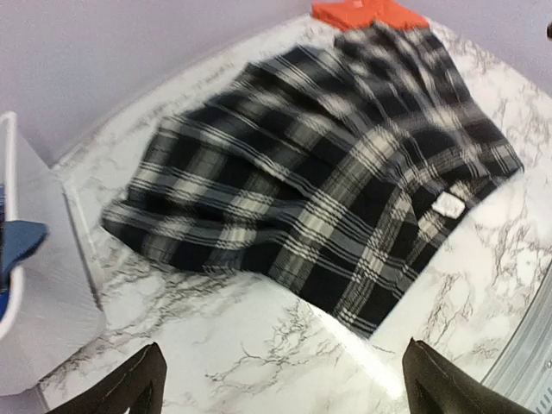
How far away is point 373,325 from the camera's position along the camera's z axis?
288mm

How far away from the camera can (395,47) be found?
45.5 cm

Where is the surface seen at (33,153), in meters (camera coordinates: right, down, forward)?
(-0.374, -0.089, 0.322)

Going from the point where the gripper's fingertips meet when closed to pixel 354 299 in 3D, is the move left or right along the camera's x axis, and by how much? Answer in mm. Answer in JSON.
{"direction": "right", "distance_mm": 78}

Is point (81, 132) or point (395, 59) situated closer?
point (395, 59)

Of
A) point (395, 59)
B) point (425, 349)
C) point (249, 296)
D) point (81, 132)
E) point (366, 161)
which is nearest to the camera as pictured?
point (425, 349)

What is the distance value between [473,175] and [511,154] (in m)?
0.10

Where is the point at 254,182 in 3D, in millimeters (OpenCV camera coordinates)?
(-33, -37, 354)

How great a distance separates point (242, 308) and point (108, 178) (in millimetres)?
307

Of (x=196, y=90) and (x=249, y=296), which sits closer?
(x=249, y=296)

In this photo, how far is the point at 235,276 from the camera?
32.8cm

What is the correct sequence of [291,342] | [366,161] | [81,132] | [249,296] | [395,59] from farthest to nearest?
[81,132] > [395,59] > [366,161] > [249,296] > [291,342]

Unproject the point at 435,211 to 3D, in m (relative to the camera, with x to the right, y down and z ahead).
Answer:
(0.197, -0.001, 0.336)

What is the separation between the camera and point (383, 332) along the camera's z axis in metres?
0.28

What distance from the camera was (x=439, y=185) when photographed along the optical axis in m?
0.35

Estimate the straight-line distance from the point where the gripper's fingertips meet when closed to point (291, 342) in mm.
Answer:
214

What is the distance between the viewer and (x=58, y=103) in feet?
1.32

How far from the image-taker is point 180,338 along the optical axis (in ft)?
0.98

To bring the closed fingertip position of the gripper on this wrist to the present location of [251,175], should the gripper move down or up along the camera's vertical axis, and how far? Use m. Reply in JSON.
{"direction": "up", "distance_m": 0.099}

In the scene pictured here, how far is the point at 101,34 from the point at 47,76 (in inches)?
4.77

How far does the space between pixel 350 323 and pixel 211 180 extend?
23.4 cm

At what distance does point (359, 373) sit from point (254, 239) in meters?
0.19

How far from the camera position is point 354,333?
288 millimetres

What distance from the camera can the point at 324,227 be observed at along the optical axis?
0.33 metres

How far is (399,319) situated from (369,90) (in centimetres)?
31.5

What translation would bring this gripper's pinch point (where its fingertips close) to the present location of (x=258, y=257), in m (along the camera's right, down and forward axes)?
(-0.026, -0.005, 0.221)

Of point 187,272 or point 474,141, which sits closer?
point 187,272
